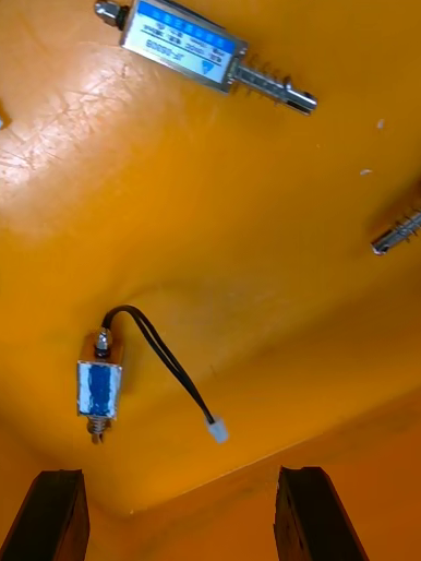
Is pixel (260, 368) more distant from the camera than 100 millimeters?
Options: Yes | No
Yes
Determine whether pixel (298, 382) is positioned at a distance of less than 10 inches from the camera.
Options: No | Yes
Yes
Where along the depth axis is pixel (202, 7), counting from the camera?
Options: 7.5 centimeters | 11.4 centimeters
11.4 centimeters
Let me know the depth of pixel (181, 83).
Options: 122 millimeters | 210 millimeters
122 millimeters
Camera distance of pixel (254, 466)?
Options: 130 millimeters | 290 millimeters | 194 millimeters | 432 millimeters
194 millimeters
